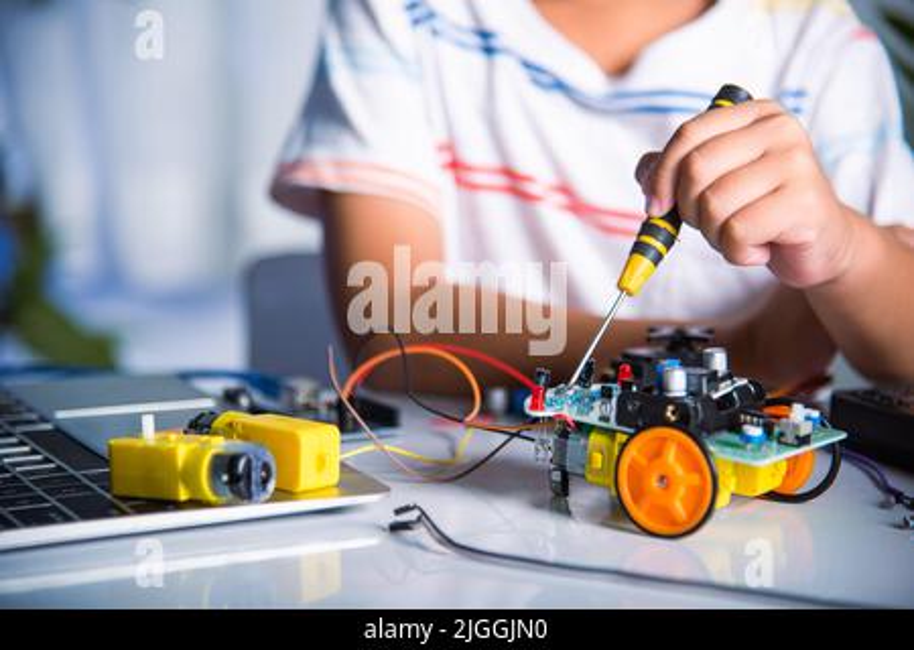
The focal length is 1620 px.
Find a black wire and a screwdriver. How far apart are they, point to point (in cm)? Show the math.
Black wire: at (602, 569), depth: about 60.2 cm
Screwdriver: at (653, 242), depth: about 67.7 cm
Difference across the image: about 12.8 cm
Depth difference = 67.7 - 60.2 = 7.5 cm
Total distance = sqrt(difference across the image^2 + depth difference^2) = sqrt(12.8^2 + 7.5^2) = 14.8 cm
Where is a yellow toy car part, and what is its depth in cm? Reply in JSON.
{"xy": [189, 468], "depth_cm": 62.5}
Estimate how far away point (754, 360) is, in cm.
98.8
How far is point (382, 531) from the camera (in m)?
0.645
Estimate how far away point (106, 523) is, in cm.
61.4
